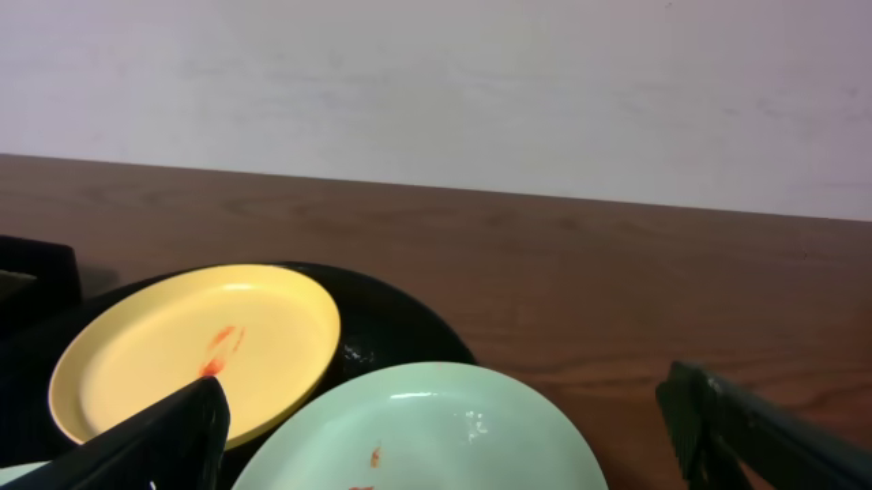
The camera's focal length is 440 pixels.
What's the distance from the claw tips to the pale blue-green plate at column 431, row 426? 19 centimetres.
